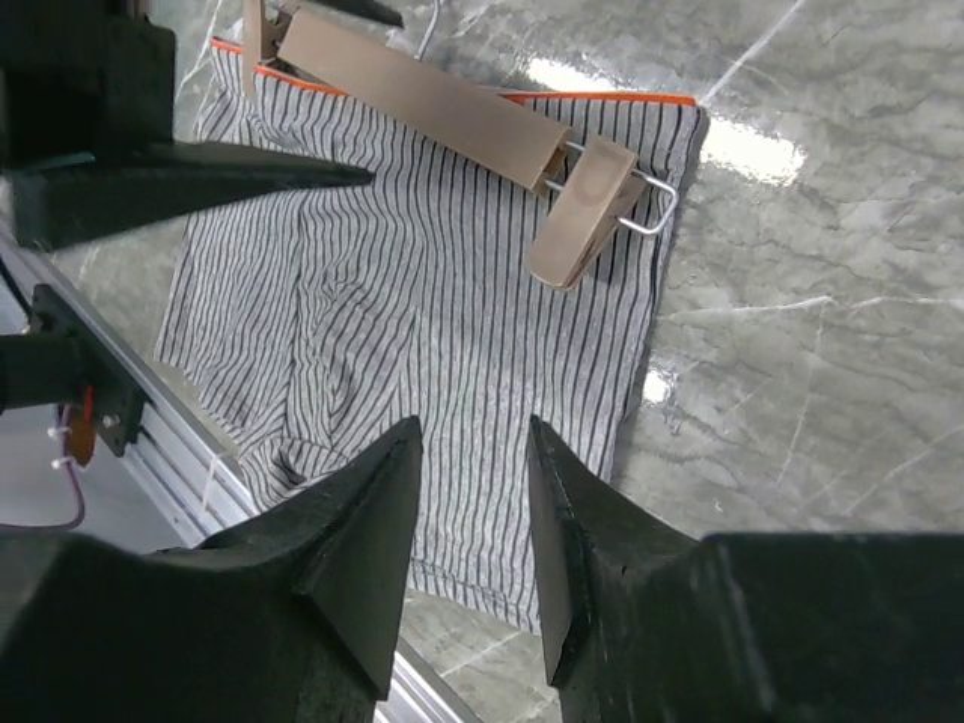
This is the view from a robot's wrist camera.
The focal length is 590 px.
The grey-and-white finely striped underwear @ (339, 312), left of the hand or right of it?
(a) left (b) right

(a)

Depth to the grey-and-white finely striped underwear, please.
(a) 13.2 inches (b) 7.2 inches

(a)

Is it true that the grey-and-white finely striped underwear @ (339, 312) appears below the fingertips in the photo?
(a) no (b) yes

(a)

